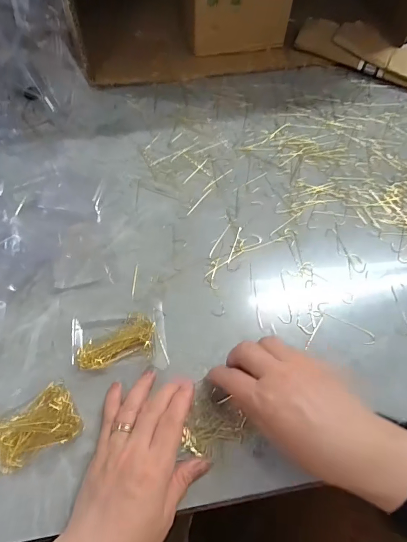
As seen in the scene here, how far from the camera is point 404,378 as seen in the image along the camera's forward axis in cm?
36.2

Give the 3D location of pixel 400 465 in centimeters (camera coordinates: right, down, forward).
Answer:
(12.3, 12.3, 23.3)

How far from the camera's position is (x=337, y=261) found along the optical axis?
16.99 inches

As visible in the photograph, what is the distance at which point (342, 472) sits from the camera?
244mm

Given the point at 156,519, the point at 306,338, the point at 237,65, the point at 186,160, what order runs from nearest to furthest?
the point at 156,519
the point at 306,338
the point at 186,160
the point at 237,65

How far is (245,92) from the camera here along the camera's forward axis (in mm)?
595

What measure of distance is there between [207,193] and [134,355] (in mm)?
225

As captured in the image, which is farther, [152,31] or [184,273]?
[152,31]

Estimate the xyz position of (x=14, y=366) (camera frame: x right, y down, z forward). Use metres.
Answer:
(-0.178, 0.089, 0.337)

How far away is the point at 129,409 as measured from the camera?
0.303m

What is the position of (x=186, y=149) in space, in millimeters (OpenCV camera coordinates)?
(-24, -160, 508)

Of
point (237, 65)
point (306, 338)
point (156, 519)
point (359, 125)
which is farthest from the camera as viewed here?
point (237, 65)

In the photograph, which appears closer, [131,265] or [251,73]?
[131,265]

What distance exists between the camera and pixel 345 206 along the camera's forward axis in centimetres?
47.3

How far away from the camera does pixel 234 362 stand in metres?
0.316

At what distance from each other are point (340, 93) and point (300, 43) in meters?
0.113

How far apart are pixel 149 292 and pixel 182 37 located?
48.8 cm

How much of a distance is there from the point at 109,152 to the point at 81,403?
32.0cm

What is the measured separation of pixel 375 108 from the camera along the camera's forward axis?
1.944 ft

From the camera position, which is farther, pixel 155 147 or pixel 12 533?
pixel 155 147

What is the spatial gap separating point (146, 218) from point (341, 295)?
0.234m

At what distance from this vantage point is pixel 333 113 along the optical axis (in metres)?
0.574

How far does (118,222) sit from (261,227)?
16.7 cm
